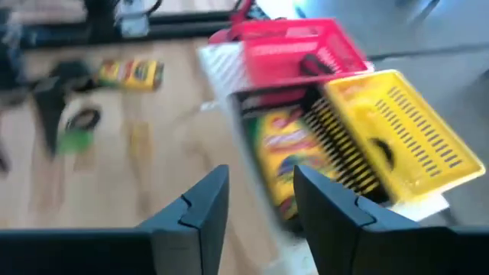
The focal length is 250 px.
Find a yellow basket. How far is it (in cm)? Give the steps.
Position in the image: (423, 161)
Edge pixels: (368, 74), (443, 191)
Span in pixels = √((443 - 368)² + (191 - 74)²) = 139 px
Real span ≈ 15.1 cm
Depth = focal length × real span / span in pixels = 250 × 15.1 / 139 = 27.2 cm
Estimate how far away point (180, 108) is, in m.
0.469
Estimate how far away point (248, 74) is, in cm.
34.0
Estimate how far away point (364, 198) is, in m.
0.072
